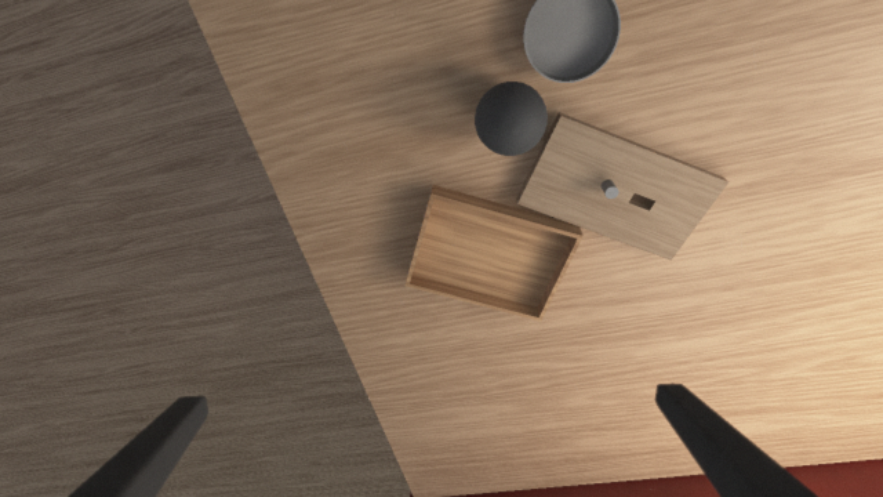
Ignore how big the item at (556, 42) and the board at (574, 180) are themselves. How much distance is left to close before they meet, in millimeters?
31
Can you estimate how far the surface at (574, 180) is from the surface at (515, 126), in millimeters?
111
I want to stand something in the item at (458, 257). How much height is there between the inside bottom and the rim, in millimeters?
20
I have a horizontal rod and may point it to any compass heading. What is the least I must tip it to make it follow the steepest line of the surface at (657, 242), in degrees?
0
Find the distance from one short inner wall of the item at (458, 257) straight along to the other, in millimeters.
159
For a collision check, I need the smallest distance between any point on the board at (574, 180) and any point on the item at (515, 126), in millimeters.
17
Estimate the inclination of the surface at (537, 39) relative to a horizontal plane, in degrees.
0
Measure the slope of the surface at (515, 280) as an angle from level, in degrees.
0
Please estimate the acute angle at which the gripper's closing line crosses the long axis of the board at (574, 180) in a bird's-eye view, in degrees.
20
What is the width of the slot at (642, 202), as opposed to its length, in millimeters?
12
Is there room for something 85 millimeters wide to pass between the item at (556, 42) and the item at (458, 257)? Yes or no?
Yes.
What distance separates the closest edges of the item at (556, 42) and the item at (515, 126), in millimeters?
14
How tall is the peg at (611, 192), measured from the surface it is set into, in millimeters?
19
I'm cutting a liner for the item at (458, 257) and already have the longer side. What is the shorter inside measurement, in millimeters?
113
